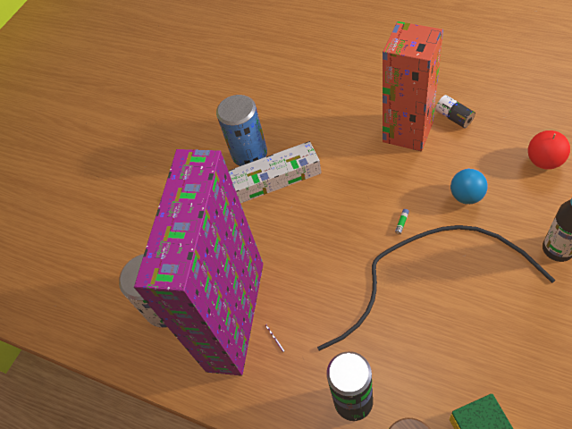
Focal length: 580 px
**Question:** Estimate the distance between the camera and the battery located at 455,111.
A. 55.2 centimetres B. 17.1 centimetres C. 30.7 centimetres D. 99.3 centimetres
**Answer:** D

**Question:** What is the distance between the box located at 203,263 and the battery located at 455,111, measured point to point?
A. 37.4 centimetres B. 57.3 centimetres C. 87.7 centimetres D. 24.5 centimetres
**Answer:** B

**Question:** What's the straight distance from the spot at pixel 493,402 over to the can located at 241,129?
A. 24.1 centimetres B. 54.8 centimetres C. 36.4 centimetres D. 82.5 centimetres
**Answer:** B

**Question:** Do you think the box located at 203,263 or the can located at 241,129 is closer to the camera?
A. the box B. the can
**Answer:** A

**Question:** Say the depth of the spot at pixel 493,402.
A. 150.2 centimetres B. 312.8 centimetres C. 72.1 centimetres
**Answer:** C

